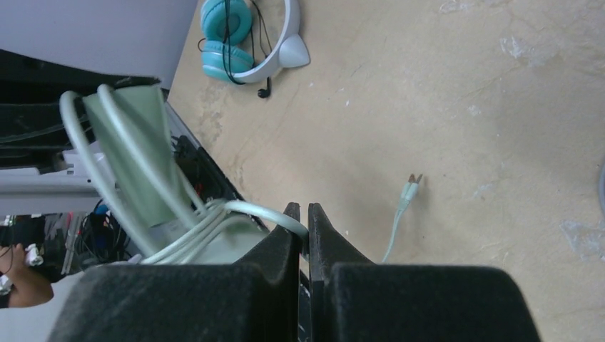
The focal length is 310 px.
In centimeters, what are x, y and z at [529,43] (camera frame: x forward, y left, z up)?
(27.2, -19.6, 11.8)

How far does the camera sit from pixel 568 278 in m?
0.250

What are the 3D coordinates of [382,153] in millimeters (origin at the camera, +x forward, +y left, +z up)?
(364, -87, 27)

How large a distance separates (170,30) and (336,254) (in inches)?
31.11

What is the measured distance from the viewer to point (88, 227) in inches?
33.70

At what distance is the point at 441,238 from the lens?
12.53 inches

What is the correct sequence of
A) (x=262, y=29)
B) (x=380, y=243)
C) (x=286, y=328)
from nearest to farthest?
(x=286, y=328)
(x=380, y=243)
(x=262, y=29)

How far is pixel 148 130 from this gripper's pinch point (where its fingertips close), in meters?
0.124

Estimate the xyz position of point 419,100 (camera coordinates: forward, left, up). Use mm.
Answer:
(337, -121, 83)

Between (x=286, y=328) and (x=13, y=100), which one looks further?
(x=13, y=100)

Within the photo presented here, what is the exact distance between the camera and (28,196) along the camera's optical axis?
749 mm

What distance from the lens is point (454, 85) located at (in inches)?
12.30

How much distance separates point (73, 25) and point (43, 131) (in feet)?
1.888

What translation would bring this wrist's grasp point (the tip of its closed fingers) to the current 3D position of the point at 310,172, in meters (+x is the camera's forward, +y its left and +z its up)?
(0.287, -0.005, 0.020)

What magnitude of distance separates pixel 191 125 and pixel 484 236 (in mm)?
585

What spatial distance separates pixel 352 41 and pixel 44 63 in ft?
1.043

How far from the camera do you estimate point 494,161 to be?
28.8 centimetres

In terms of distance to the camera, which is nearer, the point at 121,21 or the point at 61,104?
the point at 61,104

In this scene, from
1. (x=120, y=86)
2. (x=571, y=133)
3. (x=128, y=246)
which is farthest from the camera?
(x=128, y=246)

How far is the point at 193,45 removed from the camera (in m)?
0.667

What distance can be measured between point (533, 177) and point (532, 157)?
0.017 meters

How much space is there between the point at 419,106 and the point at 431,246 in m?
0.151

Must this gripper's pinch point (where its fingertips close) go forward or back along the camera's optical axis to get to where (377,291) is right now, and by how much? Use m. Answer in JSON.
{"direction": "back", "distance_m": 0.117}

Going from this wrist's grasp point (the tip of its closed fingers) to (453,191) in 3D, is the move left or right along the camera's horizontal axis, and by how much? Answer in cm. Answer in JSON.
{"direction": "right", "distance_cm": 14.8}

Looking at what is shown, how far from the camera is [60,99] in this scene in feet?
0.626

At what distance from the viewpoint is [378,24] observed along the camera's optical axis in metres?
0.372

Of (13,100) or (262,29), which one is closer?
(13,100)
